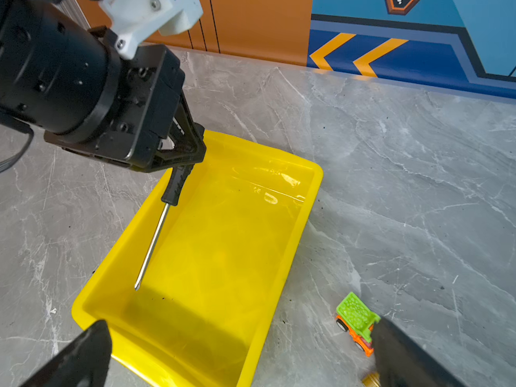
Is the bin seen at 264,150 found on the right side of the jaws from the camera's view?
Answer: yes
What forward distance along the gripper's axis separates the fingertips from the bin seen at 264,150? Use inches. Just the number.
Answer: 9.8
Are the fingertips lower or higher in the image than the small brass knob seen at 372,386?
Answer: higher
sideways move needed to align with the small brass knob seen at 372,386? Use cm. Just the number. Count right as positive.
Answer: 11.8
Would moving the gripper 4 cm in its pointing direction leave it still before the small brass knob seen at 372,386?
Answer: yes
